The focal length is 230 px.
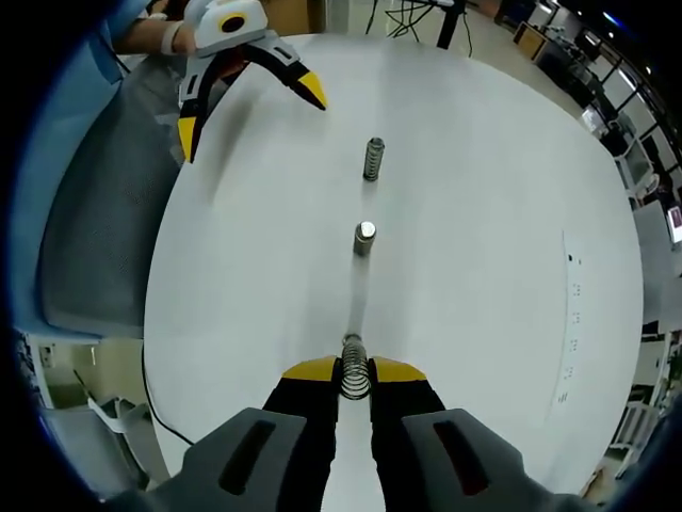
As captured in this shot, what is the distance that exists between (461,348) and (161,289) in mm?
344

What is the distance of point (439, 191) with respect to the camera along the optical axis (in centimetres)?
23.0

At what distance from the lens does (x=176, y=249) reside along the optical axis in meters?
0.210

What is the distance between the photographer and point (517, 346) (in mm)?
197

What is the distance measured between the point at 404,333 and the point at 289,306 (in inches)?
4.34

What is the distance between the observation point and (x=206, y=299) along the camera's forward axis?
200 millimetres

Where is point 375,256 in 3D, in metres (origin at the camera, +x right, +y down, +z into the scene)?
(0.024, -0.004, 0.214)

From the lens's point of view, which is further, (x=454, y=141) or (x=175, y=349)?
(x=454, y=141)

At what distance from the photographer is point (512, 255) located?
8.59 inches

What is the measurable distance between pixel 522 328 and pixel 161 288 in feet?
1.420

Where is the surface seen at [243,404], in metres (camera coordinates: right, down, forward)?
(-0.110, 0.148, 0.179)

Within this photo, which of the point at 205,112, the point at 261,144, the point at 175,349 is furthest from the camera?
the point at 261,144

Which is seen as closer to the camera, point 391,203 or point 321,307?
point 321,307

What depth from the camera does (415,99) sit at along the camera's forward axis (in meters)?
0.263

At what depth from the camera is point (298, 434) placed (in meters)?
0.048

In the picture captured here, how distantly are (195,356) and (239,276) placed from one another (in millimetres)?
107

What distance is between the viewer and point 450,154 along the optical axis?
24.3 centimetres
